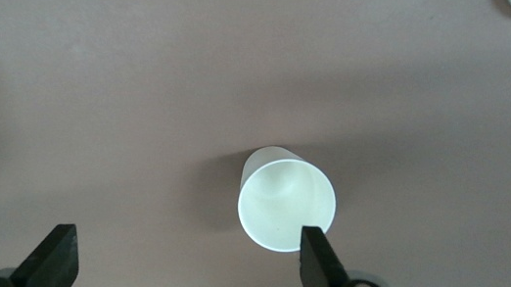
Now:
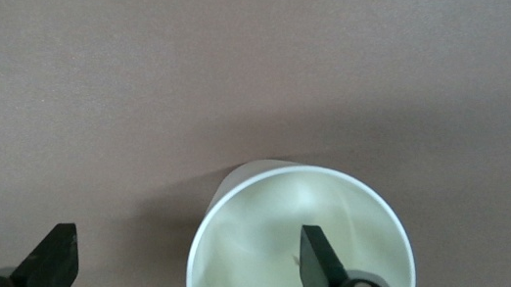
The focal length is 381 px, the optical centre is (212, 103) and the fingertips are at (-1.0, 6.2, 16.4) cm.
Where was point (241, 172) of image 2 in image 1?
[258, 158]
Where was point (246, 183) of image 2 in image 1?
[261, 167]
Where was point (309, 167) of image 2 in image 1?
[299, 161]
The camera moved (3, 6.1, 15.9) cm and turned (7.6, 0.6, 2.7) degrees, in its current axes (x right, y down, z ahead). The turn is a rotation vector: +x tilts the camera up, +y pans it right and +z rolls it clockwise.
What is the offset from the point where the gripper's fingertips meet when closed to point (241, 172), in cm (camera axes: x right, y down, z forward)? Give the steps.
In image 1: (258, 158)
Lens distortion: small
Corrected for the turn = (258, 158) rotated by (-7.6, -0.6, -2.7) degrees = (259, 209)
Parallax in y = 209 - 172 = 37 px
Pixels from centre = 209 - 103 = 106 px
Depth = (focal length · move down - pixels from centre · move ahead) / parallax = (381 · 6.1 - 106 · 15.9) / 37 = (2324.1 - 1685.4) / 37 = 638.7 / 37 = 17.3 cm
Right of the camera = (x - centre x) · depth / focal length = (241 - 212) · 17.3 / 381 = 1.3 cm
Down from the camera = (y - centre y) · depth / focal length = (172 - 103) · 17.3 / 381 = 3.1 cm
Offset = (right, down, depth) - fingertips = (1.3, 3.1, 17.3) - (-1.0, 6.2, 16.4) = (2.3, -3.1, 0.9) cm
Would closing now pinch that exact spot? no
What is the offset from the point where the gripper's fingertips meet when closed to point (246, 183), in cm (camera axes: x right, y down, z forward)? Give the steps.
In image 1: (261, 167)
Lens distortion: small
Corrected for the turn = (261, 167) rotated by (-7.6, -0.6, -2.7) degrees = (263, 218)
Parallax in y = 218 - 183 = 35 px
Pixels from centre = 218 - 103 = 115 px
Depth = (focal length · move down - pixels from centre · move ahead) / parallax = (381 · 6.1 - 115 · 15.9) / 35 = (2324.1 - 1828.5) / 35 = 495.6 / 35 = 14.2 cm
Right of the camera = (x - centre x) · depth / focal length = (246 - 212) · 14.2 / 381 = 1.3 cm
Down from the camera = (y - centre y) · depth / focal length = (183 - 103) · 14.2 / 381 = 3.0 cm
Offset = (right, down, depth) - fingertips = (1.3, 3.0, 14.2) - (-1.0, 6.2, 16.4) = (2.3, -3.2, -2.2) cm
Would closing now pinch that exact spot? no
